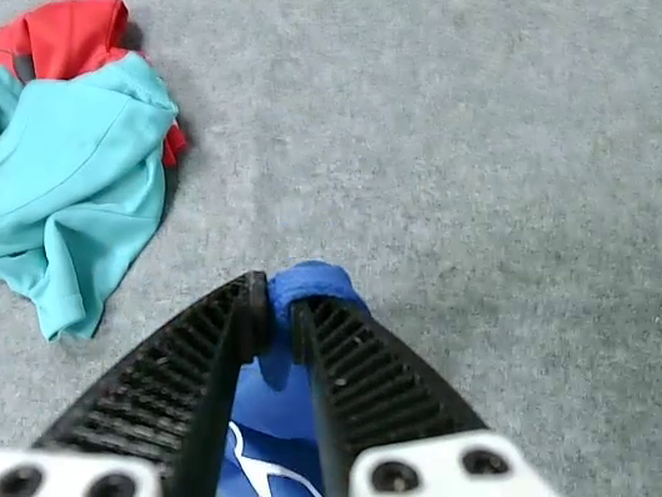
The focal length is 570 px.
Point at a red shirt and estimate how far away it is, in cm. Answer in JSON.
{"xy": [68, 29], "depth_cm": 43.6}
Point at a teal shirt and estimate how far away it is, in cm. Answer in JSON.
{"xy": [60, 174], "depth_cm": 39.3}
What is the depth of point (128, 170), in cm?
40.1
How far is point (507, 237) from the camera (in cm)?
37.6
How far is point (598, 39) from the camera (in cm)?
42.8
